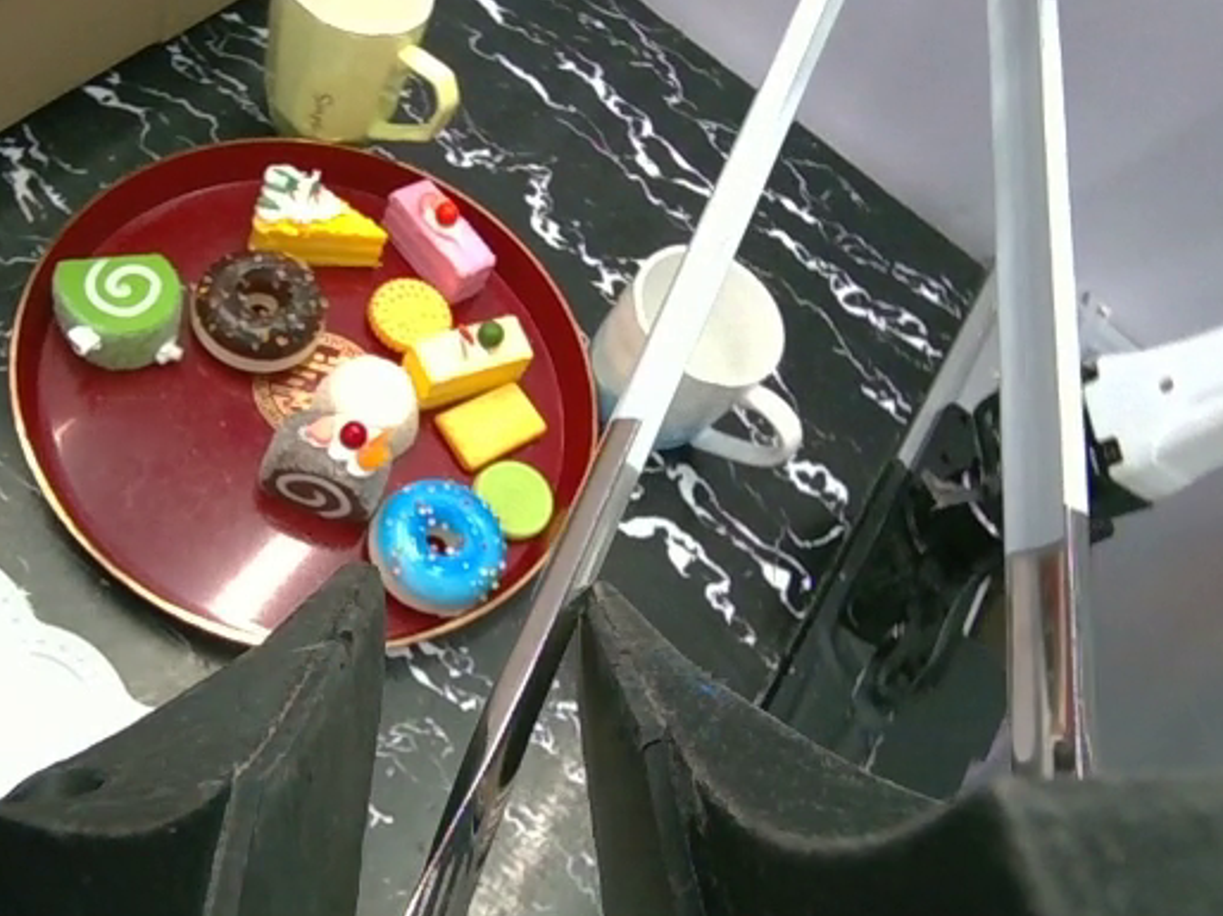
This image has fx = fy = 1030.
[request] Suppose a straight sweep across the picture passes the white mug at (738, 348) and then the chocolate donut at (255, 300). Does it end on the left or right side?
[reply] left
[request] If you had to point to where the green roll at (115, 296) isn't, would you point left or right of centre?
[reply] right
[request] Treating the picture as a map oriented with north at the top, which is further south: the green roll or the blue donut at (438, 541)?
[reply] the blue donut
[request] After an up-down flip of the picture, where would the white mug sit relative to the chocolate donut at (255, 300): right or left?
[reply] right
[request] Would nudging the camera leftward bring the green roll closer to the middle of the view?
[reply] yes
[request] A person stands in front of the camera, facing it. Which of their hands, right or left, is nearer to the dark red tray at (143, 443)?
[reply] right
